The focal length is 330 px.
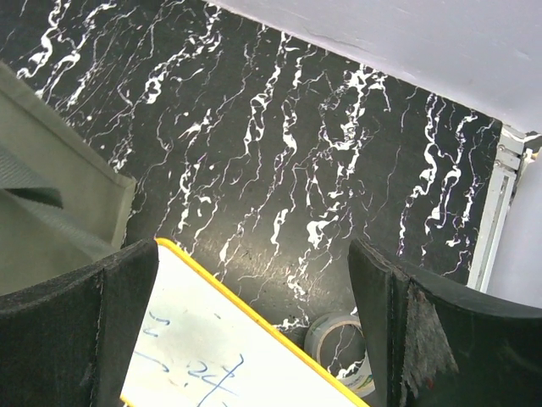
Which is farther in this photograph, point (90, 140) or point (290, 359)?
point (90, 140)

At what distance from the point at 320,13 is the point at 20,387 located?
1.808 feet

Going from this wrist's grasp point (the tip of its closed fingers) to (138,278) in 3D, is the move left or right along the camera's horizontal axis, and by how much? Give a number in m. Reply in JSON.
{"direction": "left", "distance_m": 0.042}

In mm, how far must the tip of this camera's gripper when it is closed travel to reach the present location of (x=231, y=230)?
317

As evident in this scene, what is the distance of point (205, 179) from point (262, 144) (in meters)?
0.098

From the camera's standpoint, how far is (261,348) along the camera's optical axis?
308 mm

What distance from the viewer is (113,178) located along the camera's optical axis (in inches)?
16.44

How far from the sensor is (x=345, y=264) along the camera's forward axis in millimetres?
469

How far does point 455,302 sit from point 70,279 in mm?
99

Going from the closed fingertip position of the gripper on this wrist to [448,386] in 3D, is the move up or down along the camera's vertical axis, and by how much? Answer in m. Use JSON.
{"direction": "down", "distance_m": 0.023}

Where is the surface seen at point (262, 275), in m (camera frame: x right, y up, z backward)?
(-0.012, -0.094, -0.454)

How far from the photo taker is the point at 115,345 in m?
0.106

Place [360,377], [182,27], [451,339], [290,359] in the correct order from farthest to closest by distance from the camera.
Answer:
[182,27]
[360,377]
[290,359]
[451,339]

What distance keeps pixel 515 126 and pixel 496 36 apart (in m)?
0.186

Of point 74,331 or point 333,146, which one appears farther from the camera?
point 333,146

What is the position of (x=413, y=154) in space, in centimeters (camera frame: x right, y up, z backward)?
(22.1, 8.1, -51.6)

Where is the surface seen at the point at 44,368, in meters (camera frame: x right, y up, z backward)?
(-0.050, -0.036, -0.073)

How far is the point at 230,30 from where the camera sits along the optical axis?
0.529m

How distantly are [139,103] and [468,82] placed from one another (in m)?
0.503

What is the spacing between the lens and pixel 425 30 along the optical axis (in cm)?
46.1

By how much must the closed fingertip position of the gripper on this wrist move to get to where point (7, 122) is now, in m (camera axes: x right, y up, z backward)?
(-0.163, 0.071, -0.064)

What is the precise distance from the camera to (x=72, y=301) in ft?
0.273

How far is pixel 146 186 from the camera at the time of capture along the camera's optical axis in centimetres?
46.2

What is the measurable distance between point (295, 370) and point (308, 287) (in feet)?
0.526

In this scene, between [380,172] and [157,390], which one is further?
[380,172]

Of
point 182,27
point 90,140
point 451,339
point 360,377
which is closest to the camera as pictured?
point 451,339

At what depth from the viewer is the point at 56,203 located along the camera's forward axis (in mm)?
226
